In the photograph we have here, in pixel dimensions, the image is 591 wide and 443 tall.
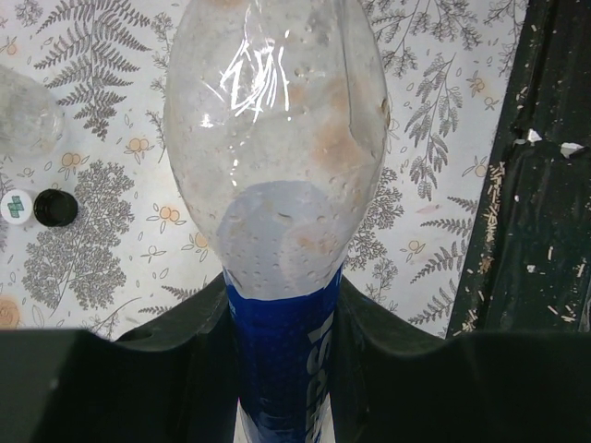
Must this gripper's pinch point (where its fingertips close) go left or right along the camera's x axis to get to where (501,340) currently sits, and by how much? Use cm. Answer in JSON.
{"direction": "right", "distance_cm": 2.1}

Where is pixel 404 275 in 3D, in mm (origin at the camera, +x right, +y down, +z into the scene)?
(87, 38, 269)

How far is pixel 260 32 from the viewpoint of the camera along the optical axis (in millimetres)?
70

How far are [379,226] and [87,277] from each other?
0.237 m

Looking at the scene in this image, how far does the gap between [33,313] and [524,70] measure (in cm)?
43.3

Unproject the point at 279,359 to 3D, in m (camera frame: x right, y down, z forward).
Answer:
(-0.002, 0.034, 0.092)

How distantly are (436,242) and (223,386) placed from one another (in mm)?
217

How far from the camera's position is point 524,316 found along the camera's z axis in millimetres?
264

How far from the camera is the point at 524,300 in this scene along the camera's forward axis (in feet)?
0.868

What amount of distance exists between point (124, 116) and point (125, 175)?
0.048 meters

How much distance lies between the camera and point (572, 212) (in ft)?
0.857

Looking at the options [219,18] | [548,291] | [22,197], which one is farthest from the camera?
[22,197]

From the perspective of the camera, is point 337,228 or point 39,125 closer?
point 337,228

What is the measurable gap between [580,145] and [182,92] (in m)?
0.301

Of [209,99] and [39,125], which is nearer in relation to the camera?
[209,99]

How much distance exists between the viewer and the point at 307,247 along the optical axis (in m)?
0.078

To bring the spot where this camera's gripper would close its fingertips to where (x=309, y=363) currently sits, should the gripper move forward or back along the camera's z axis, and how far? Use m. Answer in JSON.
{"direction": "back", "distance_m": 0.054}

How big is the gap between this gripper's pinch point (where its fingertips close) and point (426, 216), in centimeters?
15.9

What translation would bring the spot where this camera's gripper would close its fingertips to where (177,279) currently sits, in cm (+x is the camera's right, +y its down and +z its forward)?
(-8.6, 2.5, 13.6)

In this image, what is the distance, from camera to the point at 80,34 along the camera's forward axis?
297 millimetres

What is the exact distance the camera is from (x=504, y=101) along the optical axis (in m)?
0.267

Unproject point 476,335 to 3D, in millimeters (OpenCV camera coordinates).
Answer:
(18, 10, 34)

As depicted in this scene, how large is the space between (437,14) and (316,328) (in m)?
0.277

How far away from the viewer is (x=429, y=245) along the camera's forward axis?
26.7 cm

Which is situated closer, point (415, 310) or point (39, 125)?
point (415, 310)

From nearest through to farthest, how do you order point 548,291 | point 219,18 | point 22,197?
point 219,18 → point 548,291 → point 22,197

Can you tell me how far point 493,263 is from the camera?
27.2 cm
